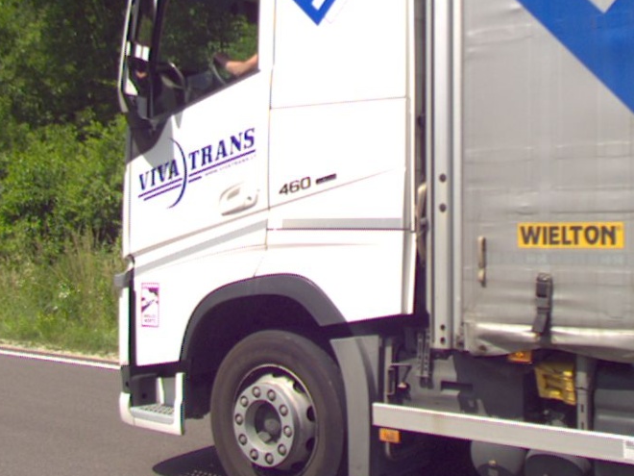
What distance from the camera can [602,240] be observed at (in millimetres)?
3803

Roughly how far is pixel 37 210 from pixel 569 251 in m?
17.7

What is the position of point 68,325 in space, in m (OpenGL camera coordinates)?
(-3.38, -1.15, -13.20)

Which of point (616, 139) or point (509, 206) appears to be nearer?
point (616, 139)

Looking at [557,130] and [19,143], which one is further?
[19,143]

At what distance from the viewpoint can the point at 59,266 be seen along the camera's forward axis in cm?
1668

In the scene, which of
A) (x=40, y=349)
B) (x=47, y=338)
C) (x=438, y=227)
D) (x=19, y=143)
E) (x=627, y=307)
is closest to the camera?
(x=627, y=307)

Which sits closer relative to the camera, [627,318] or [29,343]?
[627,318]

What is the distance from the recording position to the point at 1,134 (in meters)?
22.8

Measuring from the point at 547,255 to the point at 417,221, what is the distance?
0.91 metres

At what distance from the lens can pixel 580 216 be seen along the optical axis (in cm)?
381

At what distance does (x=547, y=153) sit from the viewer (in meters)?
4.01

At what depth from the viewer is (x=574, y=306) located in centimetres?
379

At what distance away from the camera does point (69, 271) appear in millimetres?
16243

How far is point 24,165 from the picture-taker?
66.4 ft

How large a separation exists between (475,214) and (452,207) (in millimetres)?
104

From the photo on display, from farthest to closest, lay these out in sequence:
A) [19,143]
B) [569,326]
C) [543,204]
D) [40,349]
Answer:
[19,143] > [40,349] > [543,204] > [569,326]

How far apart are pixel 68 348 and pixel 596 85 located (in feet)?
30.8

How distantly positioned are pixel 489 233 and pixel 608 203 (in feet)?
2.91

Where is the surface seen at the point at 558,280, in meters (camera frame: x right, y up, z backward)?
(1.03, -0.17, -4.05)

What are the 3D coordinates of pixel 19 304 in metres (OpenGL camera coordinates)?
(-4.45, -0.96, -14.49)

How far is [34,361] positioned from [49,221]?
32.6 feet

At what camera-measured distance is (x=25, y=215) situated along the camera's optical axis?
20.2 metres
